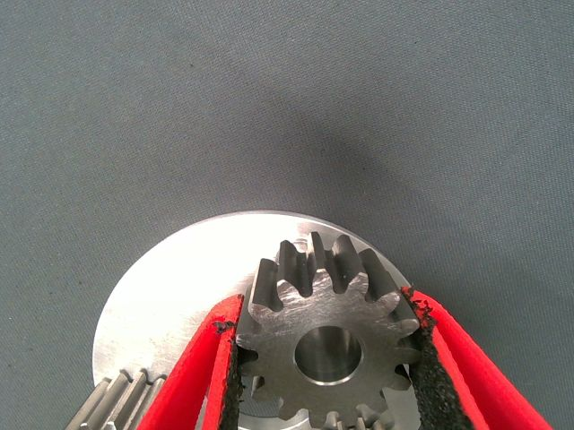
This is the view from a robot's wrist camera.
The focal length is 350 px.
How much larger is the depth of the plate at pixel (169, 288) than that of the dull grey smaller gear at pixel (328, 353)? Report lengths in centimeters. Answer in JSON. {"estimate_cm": 4.7}
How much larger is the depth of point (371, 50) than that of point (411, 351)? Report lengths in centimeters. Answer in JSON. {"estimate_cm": 4.3}
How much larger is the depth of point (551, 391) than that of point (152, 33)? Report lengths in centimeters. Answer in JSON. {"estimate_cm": 3.8}
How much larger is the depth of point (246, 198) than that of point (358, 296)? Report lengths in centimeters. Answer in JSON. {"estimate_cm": 5.7}
